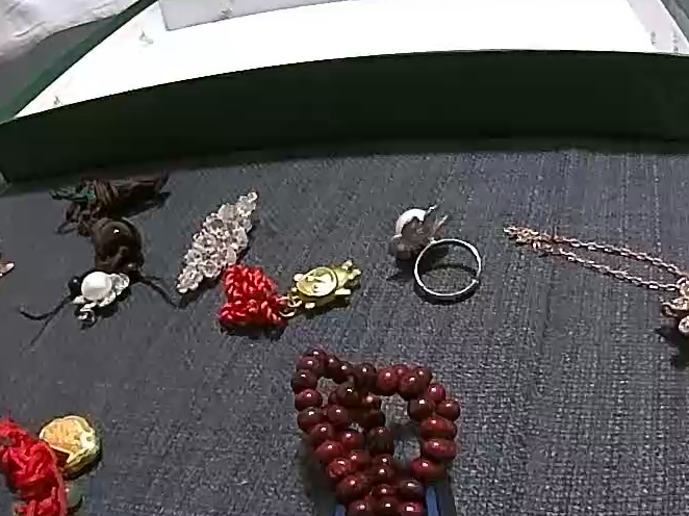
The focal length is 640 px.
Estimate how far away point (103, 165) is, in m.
0.264
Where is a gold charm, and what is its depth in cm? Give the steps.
Pixel: (323, 285)
Edge pixels: (282, 301), (360, 274)
Size in the image = √((360 - 282)² + (301 - 274)²) = 83 px
Real size ≈ 2.3 cm
Depth = focal length · real size / size in the image = 640 · 2.3 / 83 = 17.7 cm
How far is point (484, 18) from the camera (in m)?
0.321
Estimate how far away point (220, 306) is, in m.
0.186
